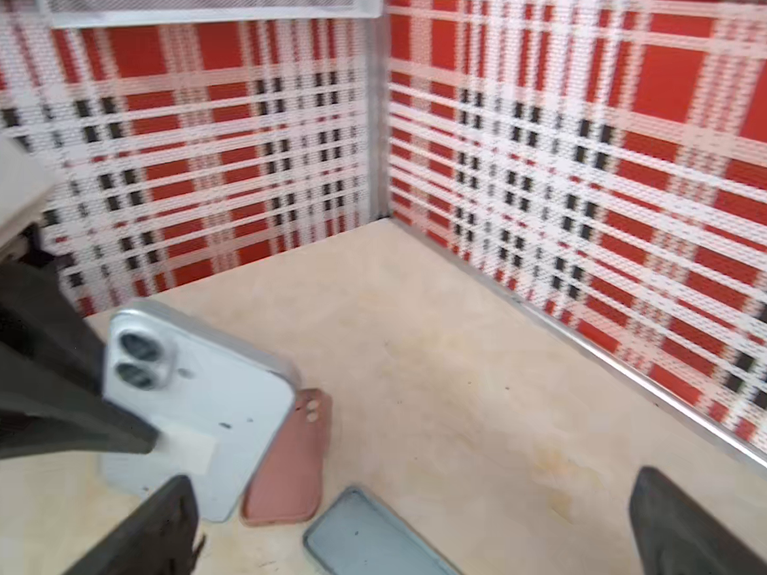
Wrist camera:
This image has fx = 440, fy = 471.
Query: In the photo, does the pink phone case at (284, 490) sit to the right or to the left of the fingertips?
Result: Left.
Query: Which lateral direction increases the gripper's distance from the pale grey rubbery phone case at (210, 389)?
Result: Right.
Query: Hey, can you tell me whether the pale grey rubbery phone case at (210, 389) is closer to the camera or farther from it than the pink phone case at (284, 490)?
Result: Closer.
